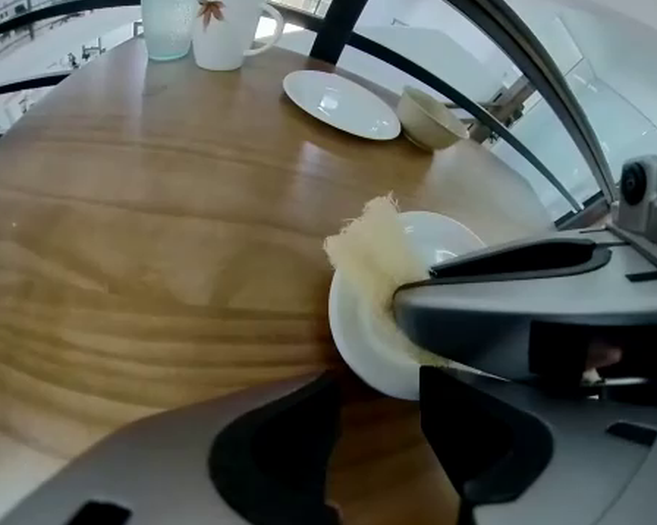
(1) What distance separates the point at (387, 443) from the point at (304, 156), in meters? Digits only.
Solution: 0.211
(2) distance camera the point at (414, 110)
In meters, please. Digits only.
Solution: 0.229
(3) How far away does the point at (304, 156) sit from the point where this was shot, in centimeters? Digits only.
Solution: 18.1
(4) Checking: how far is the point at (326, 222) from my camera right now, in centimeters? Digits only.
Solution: 15.5
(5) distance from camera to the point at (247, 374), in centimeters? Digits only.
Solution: 9.8
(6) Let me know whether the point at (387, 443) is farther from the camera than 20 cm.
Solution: no
